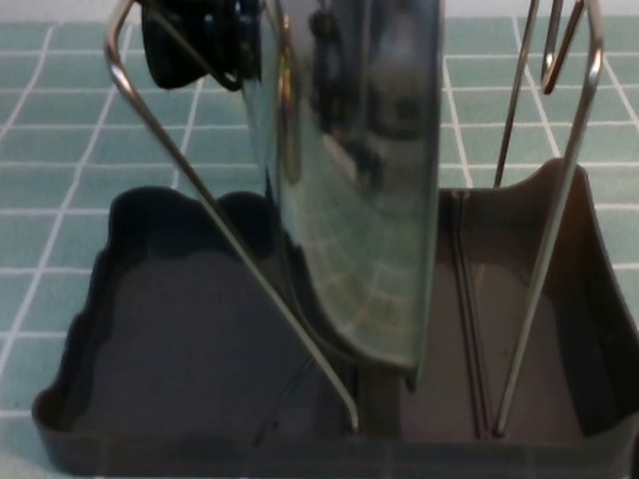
Camera-to-rack at (176, 366) range (centimeters)? Just the number. -> 42.2
Camera-to-point (32, 216) range (centimeters)? Just the number. -> 51.9
Camera-to-point (516, 36) range (centimeters)? Just the number. -> 67.7
Camera-to-point (520, 113) range (centimeters)? Just the number. -> 59.4
Camera-to-point (470, 183) range (centimeters)? Just the number. -> 53.0
Camera-to-point (200, 159) range (centimeters)? Just the number. -> 56.2
Let me know the depth of point (171, 298). Give it in centimeters. Just the number. -> 46.0
